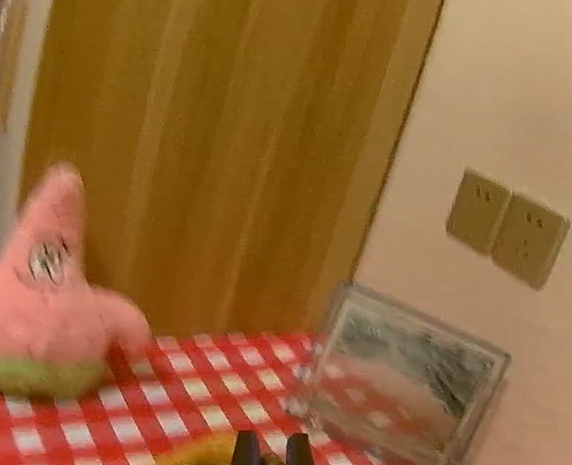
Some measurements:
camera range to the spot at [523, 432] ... 57.2 cm
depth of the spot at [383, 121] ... 76.7 cm
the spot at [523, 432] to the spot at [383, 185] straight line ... 40.8 cm
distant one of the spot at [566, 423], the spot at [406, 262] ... the spot at [406, 262]
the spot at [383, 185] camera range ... 81.4 cm
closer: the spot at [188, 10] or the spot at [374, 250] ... the spot at [188, 10]
